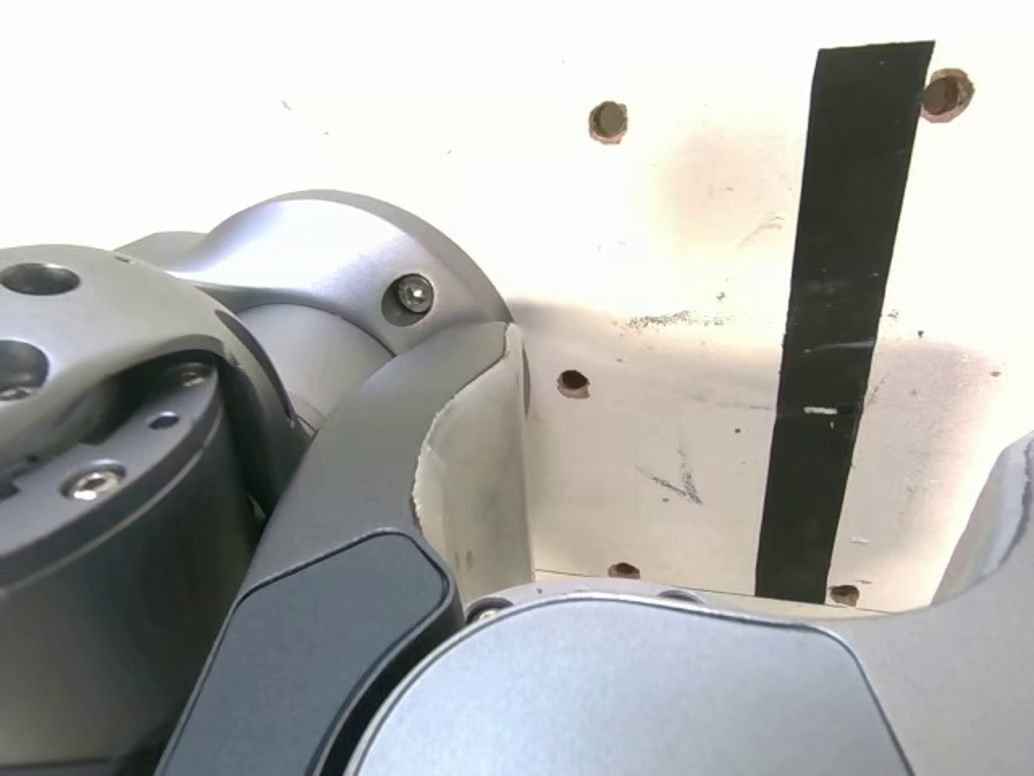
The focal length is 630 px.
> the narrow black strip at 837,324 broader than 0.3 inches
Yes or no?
Yes.
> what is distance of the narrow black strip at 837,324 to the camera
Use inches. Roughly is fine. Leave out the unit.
6
